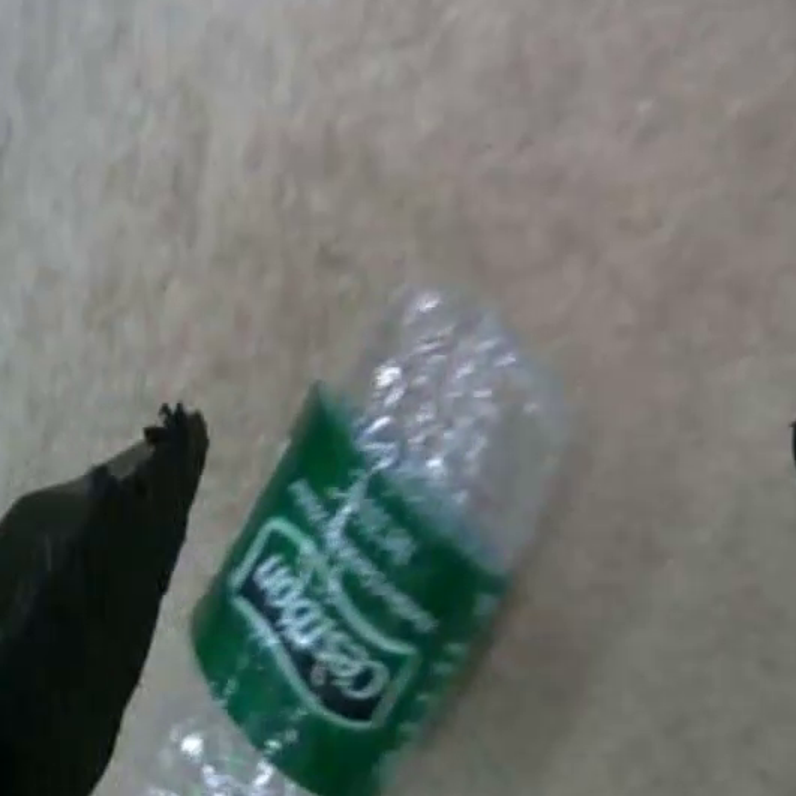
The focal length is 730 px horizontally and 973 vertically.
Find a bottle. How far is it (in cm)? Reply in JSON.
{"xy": [356, 591], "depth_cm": 15.3}
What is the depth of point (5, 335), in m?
0.24
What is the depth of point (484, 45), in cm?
22.5
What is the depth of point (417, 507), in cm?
15.5
